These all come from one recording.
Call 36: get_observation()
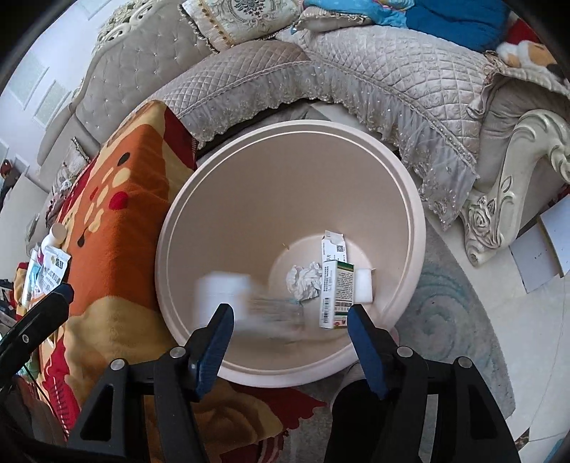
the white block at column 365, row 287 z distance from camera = 34.4 cm
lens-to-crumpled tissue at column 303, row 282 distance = 38.9 cm
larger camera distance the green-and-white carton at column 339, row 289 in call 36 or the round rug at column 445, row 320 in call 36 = The round rug
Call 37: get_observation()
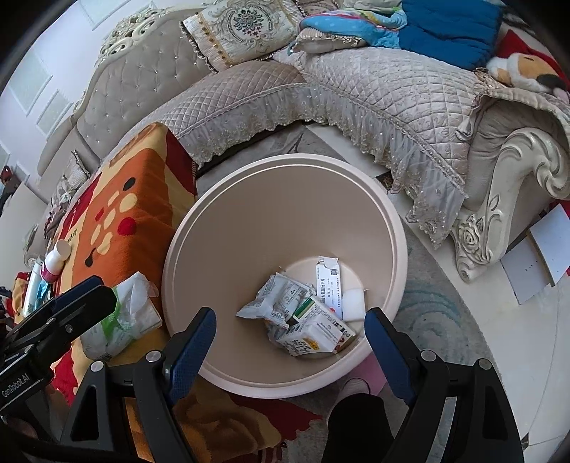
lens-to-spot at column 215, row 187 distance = 27.2 cm
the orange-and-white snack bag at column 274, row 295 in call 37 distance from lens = 34.9 cm
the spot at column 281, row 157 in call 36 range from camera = 25.7 cm
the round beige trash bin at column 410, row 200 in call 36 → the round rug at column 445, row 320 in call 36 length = 45.8 cm
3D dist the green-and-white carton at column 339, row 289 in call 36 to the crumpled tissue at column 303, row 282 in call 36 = 6.9 cm
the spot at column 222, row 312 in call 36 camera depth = 10.7 cm
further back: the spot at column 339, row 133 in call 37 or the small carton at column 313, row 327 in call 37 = The spot at column 339, row 133 in call 37
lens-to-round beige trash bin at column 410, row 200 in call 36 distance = 14.5 cm
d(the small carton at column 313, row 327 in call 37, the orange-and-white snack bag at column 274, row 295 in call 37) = 8.3 cm
